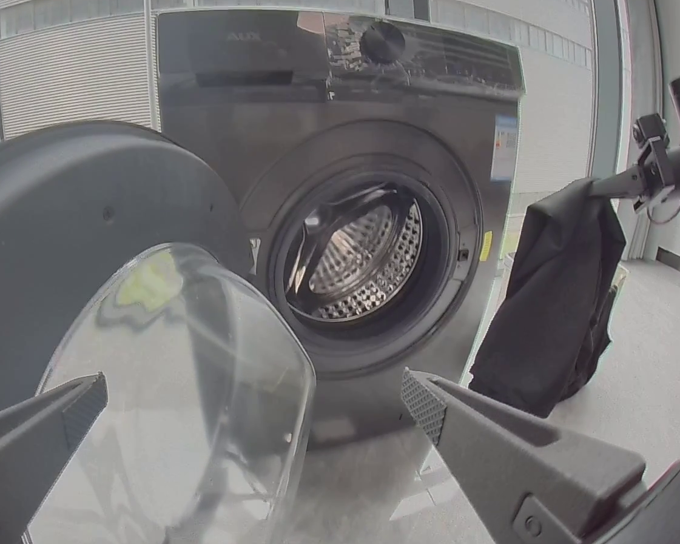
* **range the point at column 367, row 204 to the point at column 309, row 472 (millimetres):** 581
* **range the point at column 418, row 49 to the point at column 437, row 76 (millimetres):** 46
* **range the point at column 310, row 123 to the point at column 434, row 361 (millimetres):** 544
* **the point at column 437, row 76 observed depth (millimetres):** 410
* **closer: the point at column 309, row 472 or the point at column 476, row 77:** point at column 476, row 77
* **the point at column 434, row 361 distance from viewpoint (millimetres):** 688
* **range to the point at column 310, row 123 (millimetres):** 381
* **more distant: the point at column 367, row 204 or the point at column 418, row 49:** point at column 367, row 204
